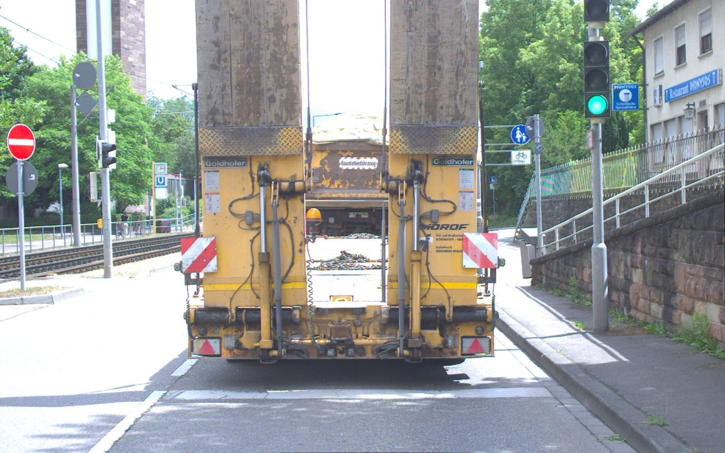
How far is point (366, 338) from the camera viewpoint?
416 inches

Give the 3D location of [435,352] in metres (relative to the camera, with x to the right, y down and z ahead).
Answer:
(0.59, 1.01, 10.10)

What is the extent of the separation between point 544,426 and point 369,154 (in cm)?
1259

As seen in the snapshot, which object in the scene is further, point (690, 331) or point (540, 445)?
point (690, 331)

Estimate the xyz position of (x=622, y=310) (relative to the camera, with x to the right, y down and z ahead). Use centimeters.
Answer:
(316, 106, 1558)

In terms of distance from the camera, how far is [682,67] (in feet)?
147

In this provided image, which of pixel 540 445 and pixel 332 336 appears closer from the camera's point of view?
pixel 540 445

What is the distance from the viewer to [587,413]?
9455mm

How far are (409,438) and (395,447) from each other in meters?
0.43

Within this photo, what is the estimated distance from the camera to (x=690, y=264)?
12.5 metres

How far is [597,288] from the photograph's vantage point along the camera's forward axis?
17.2m

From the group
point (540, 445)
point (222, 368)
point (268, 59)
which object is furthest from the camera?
point (222, 368)

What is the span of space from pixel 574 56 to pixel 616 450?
2410 inches

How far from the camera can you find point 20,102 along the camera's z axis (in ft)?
178

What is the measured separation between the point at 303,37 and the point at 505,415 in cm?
323

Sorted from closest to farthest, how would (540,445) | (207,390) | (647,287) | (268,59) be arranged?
(540,445) → (268,59) → (207,390) → (647,287)

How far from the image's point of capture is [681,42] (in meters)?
44.7

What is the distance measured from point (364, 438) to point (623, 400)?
2.07 meters

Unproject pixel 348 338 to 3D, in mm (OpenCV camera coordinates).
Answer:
(-92, 944, 10538)

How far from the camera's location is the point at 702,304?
39.7 feet

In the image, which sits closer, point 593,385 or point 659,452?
point 659,452

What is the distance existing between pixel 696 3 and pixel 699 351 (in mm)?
31868

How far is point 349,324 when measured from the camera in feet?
34.1
